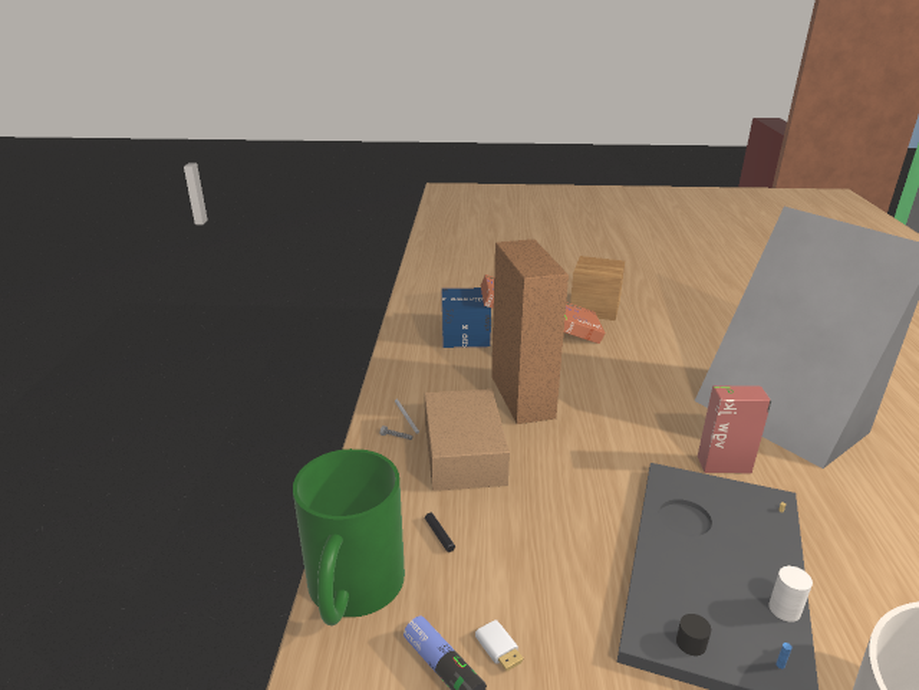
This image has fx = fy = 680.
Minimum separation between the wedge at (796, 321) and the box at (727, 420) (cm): 4
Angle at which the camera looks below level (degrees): 29
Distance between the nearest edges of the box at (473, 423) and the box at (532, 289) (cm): 2
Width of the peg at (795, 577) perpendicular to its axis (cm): 2
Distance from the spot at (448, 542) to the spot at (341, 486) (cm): 10
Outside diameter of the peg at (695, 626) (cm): 2
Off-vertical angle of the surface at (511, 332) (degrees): 0
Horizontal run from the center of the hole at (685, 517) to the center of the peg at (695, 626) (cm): 12
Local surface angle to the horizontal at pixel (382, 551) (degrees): 90
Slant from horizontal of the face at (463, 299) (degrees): 0
